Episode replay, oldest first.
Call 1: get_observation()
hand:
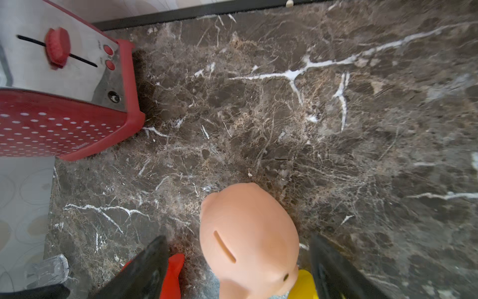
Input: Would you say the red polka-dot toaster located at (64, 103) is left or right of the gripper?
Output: The red polka-dot toaster located at (64, 103)? left.
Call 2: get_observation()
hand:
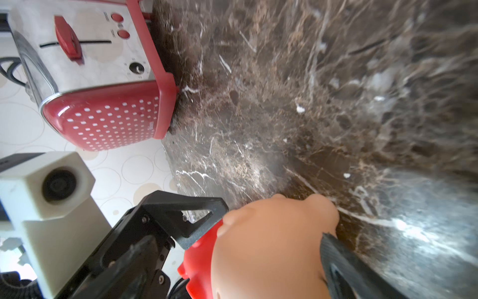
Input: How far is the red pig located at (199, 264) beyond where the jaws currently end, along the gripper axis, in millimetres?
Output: 75 millimeters ahead.
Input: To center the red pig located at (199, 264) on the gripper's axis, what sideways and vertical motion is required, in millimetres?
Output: I'd say 54 millimeters left and 144 millimeters down.
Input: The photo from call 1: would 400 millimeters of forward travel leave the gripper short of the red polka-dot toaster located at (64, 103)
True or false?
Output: false
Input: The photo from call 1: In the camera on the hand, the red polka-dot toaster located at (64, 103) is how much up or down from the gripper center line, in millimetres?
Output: Just 38 millimeters up.
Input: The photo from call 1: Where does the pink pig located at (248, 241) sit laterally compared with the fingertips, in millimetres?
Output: Best guess: 9 millimeters right.
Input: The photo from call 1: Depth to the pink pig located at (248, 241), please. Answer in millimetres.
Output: The camera is 154 millimeters from the pink pig located at (248, 241).
